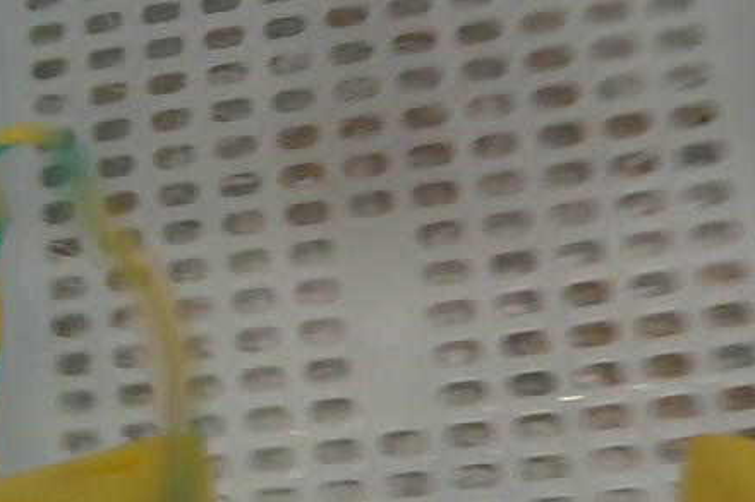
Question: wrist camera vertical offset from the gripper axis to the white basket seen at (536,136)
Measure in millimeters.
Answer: Up 20 mm.

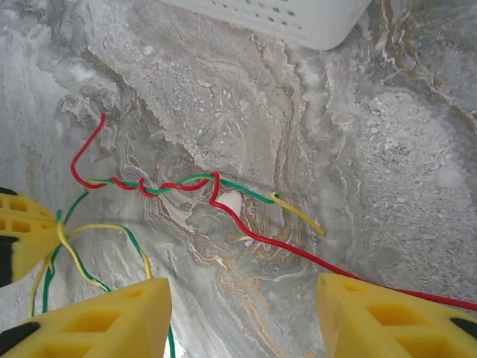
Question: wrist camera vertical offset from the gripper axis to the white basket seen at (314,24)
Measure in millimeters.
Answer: Up 82 mm.

